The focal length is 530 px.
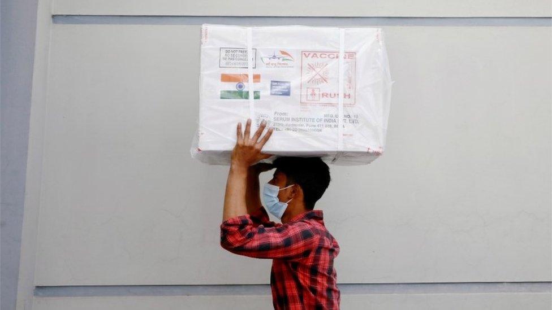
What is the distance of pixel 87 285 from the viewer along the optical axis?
2.93m

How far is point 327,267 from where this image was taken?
2.08 meters

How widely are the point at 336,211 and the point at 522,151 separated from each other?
44.6 inches

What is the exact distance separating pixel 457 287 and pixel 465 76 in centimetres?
121

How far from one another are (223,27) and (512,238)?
2075mm

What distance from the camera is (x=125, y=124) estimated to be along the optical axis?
9.77 feet

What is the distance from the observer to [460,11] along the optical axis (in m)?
3.05

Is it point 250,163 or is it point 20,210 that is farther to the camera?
point 20,210

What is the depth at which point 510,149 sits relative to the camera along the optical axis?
304 cm

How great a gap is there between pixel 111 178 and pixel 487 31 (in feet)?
7.57

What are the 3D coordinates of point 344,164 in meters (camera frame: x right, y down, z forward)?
(0.30, 0.04, 2.35)

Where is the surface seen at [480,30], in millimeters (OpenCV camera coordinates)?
(1183, -723, 3059)

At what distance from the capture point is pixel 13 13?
2.91 metres

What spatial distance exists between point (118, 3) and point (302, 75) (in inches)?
59.7

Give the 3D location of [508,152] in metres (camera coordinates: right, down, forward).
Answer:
(1.34, -0.01, 3.04)

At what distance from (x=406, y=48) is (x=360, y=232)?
1.09 m

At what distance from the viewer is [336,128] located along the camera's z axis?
1994 millimetres

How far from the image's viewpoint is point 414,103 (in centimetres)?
303

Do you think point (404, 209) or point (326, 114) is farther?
point (404, 209)

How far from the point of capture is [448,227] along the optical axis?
3.00 meters

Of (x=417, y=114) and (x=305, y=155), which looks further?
(x=417, y=114)
